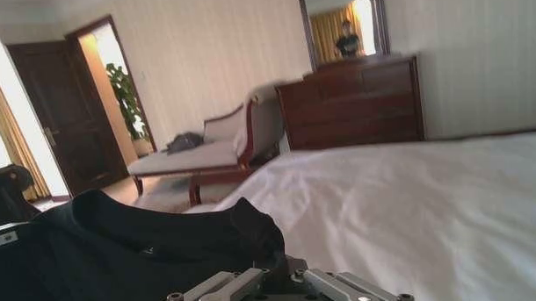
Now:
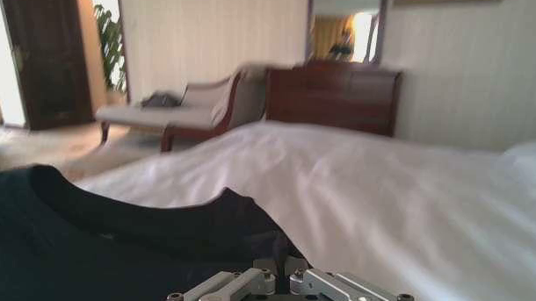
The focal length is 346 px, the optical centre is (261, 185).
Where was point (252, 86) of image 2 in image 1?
[266, 107]
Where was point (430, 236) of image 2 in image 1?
[487, 294]
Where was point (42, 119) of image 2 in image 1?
[82, 185]
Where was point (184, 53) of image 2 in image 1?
[195, 91]
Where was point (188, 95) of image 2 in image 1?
[208, 131]
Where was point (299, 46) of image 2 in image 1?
[303, 55]
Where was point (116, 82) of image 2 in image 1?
[140, 134]
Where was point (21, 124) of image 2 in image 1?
[66, 193]
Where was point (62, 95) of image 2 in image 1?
[95, 158]
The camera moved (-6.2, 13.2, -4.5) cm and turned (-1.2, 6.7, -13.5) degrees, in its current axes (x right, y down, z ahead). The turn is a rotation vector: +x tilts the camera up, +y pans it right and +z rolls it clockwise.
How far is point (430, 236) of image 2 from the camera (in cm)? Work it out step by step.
Match in image 1: (487, 294)
Lens distortion: small
Without the rotation = (487, 294) rotated by (1.2, -6.7, 13.5) degrees = (404, 322)
Shift in y = 322 - 236 = 86 px
Pixels from centre = 322 - 185 = 137 px
Depth = (focal length * move down - pixels from centre * move ahead) / shift = (346 * 13.2 - 137 * (-4.5)) / 86 = (4567.2 - (-616.5)) / 86 = 5183.7 / 86 = 60.3 cm
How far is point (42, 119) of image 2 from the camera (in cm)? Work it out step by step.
Match in image 1: (82, 185)
Lens distortion: small
Without the rotation = (82, 185) rotated by (1.2, -6.7, 13.5) degrees = (34, 128)
Shift in y = 128 - 119 = 9 px, too small to triangulate
Estimated depth: about 437.1 cm
